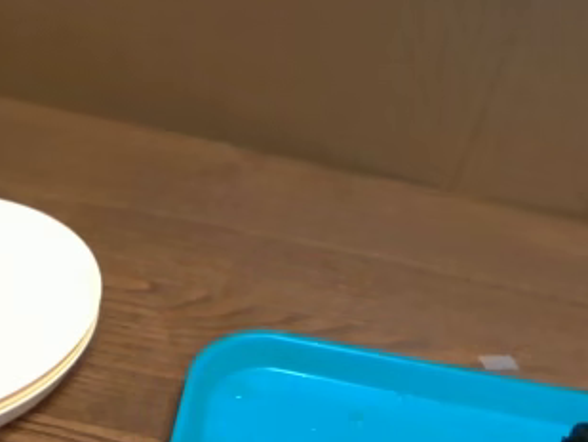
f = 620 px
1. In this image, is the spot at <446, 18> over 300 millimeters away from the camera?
yep
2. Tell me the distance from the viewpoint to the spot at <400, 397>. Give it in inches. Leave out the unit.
13.8
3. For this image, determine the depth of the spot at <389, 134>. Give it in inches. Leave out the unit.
24.4
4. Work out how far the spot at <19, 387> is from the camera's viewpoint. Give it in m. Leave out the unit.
0.279
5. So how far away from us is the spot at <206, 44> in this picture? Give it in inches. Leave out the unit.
23.3
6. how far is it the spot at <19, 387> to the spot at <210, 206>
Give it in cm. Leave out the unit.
24.6
